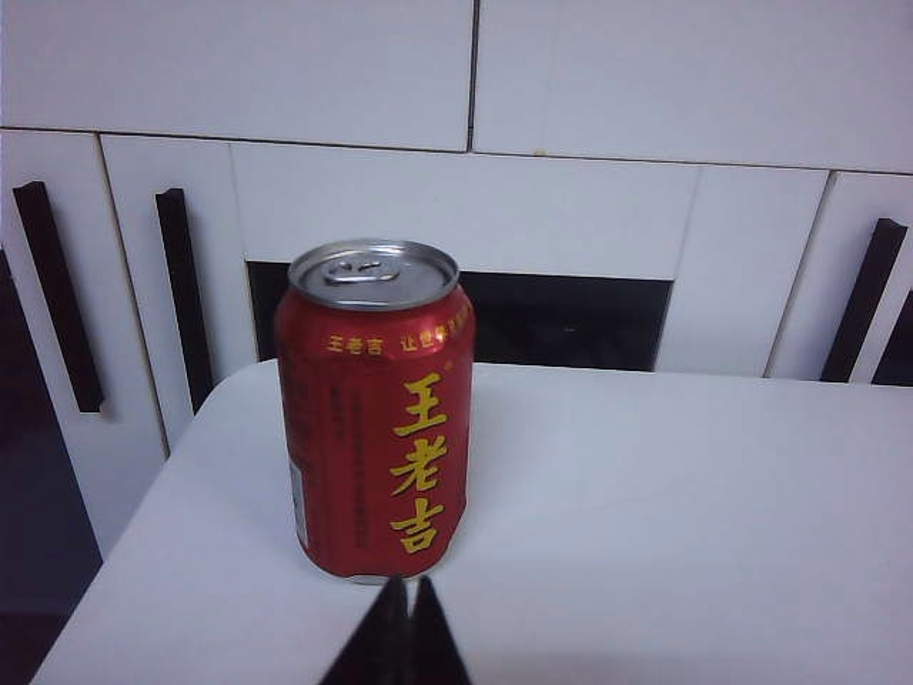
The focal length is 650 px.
What's the distance from my viewpoint to the table located at (656, 501), in m? Answer: 0.281 metres
What's the real length of the can located at (377, 414), longest dimension, in m? Answer: 0.118 metres
Give your best guess for how wide the can located at (377, 414) is. (in m) Answer: 0.060 metres
